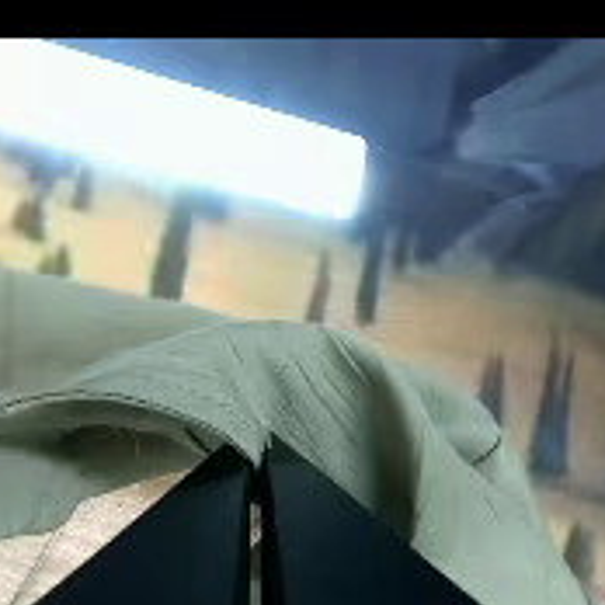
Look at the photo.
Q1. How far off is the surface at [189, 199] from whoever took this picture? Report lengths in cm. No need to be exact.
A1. It's about 20 cm away.

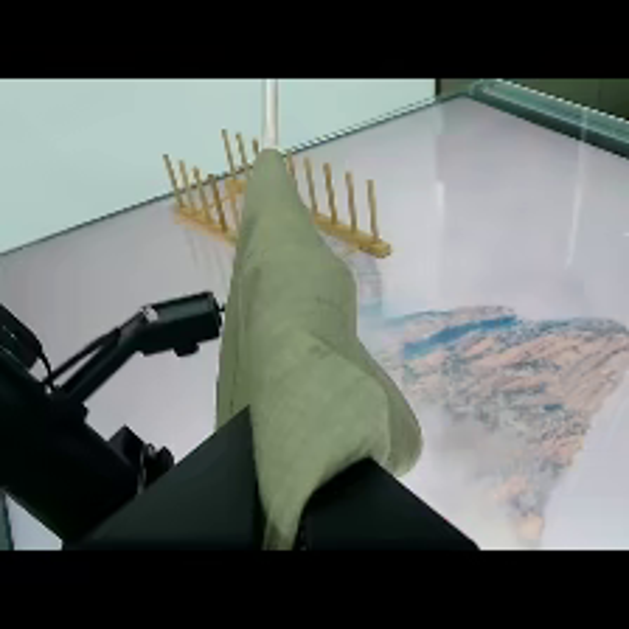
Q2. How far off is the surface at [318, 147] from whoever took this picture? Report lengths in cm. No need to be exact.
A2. It's about 112 cm away.

